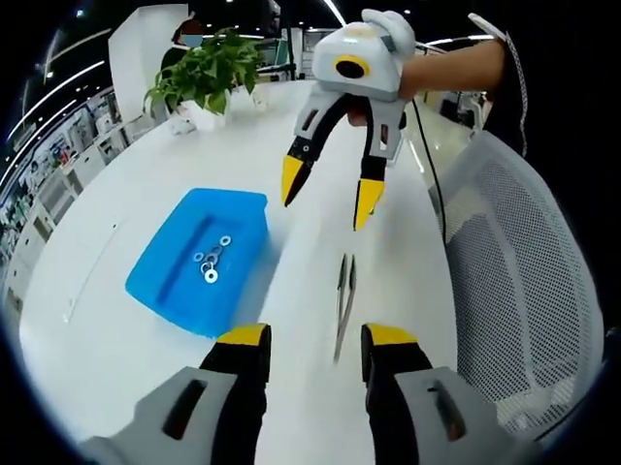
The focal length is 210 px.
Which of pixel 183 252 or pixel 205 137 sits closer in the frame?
pixel 183 252

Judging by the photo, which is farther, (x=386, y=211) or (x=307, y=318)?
(x=386, y=211)

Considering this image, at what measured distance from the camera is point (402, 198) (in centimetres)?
31.4

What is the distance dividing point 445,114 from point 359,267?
509.7cm

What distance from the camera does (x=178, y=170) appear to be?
0.387 meters

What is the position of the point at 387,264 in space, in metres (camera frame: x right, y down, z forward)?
(0.087, 0.036, 0.231)

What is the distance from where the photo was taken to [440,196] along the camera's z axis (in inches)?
12.07

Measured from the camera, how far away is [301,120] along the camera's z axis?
0.601ft

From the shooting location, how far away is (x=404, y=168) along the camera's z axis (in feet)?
1.246

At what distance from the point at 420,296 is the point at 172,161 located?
0.610 metres

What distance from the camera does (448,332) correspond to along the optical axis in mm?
170

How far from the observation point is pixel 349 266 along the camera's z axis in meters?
0.231

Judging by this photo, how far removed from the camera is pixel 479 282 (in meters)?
0.202

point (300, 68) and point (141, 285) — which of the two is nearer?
point (141, 285)

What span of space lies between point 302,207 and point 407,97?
0.205 m

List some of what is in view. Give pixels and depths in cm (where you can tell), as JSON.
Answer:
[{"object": "container", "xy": [160, 277], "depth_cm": 20.0}, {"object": "mesh chair", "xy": [523, 261]}, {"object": "tweezers", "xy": [347, 304], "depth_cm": 20.1}]

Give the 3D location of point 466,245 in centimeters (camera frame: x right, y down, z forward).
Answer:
(23.2, 1.7, 25.1)

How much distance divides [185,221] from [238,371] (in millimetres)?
240
